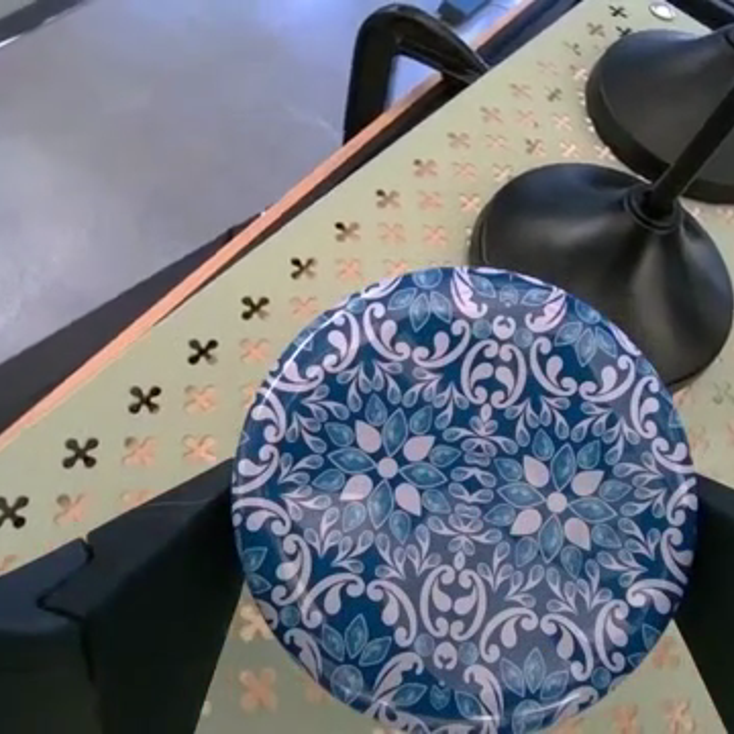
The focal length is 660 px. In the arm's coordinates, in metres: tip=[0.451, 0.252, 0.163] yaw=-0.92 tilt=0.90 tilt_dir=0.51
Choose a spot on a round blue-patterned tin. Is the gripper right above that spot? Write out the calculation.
Round blue-patterned tin: pixel (465, 490)
Where the gripper would land: (446, 488)
Gap right in the image ≈ -0.004 m
Gap up in the image ≈ -0.009 m
Image right, in the arm's axes = (cos(yaw), sin(yaw)) = (cos(-0.92), sin(-0.92)) = (0.606, -0.796)
Image up, in the arm's axes = (-sin(yaw), cos(yaw)) = (0.796, 0.606)
Move = gap right × image right + gap up × image up = -0.004 × (0.606, -0.796) + (-0.009) × (0.796, 0.606) = (-0.010, -0.002) m
New position = tip + move = (0.451, 0.252) + (-0.010, -0.002) = (0.441, 0.250) m
Length of the move = √((-0.010)² + (-0.002)²) = 0.010 m
Lined up (within 0.02 m)? 0.010 < 0.02, so yes
